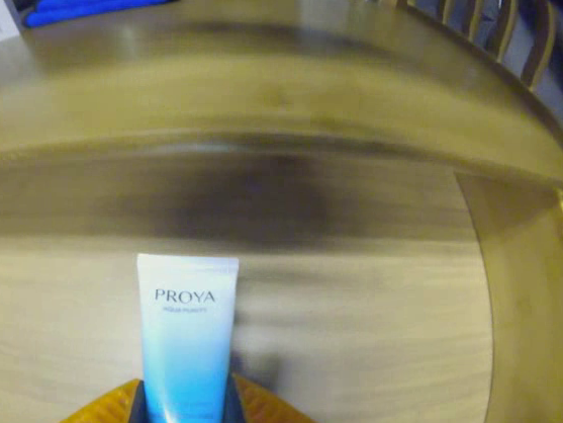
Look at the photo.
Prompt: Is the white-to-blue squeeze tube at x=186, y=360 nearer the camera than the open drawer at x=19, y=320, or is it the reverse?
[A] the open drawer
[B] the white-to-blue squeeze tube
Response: B

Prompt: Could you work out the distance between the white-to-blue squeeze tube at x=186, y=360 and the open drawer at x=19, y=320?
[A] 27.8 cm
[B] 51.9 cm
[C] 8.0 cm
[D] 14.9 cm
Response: D

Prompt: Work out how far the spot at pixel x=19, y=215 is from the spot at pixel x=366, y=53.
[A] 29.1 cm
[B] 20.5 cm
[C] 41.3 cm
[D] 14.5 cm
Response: A

